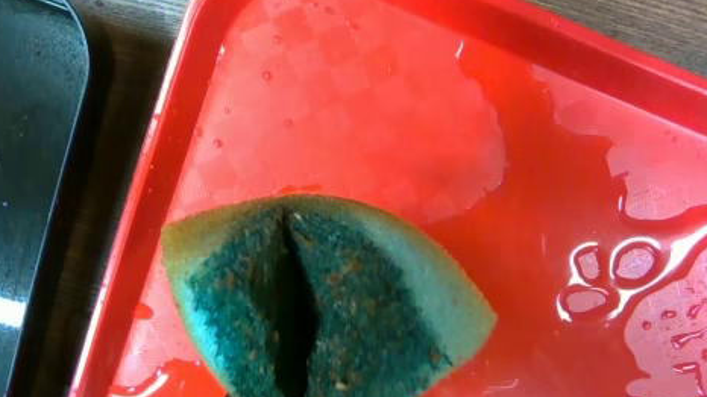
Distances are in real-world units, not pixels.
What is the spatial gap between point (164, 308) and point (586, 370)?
0.187m

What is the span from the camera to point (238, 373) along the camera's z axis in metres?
0.066

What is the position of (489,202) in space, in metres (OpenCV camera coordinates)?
(0.054, 0.001, 0.204)

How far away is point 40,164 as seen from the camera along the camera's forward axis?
182 millimetres

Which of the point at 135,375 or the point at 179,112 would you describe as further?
the point at 135,375

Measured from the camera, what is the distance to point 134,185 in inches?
6.86

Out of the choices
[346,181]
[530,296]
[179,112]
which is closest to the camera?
[179,112]

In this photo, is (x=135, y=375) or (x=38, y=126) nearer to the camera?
(x=38, y=126)

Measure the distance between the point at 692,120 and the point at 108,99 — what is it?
22.5 centimetres

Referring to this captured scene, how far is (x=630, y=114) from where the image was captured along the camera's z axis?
0.657 feet

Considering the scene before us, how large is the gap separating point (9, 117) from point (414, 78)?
0.156 meters

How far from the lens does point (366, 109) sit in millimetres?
190

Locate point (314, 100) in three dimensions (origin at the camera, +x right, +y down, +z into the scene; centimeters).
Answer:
(-1.5, -3.7, 18.7)

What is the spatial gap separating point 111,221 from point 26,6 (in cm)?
8.6

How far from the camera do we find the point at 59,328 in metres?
0.200

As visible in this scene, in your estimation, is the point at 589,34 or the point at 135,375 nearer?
the point at 589,34

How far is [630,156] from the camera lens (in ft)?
0.671

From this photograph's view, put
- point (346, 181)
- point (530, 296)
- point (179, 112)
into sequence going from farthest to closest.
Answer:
point (530, 296)
point (346, 181)
point (179, 112)

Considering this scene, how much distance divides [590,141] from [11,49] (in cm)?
22.4

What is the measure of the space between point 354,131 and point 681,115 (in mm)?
126

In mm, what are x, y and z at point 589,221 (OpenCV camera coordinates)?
(96, 10, 210)

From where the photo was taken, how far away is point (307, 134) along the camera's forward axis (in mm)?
190

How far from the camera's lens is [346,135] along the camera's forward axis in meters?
0.192
